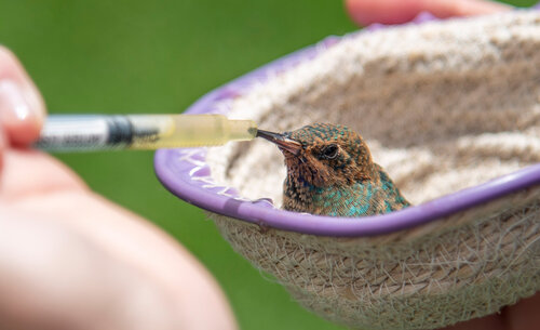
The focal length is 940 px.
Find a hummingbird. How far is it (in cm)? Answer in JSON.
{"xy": [333, 173], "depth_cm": 19.8}
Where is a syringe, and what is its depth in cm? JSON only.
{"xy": [140, 132], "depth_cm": 15.8}
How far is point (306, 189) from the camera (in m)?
0.197
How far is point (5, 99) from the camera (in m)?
0.137
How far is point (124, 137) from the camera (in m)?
0.156
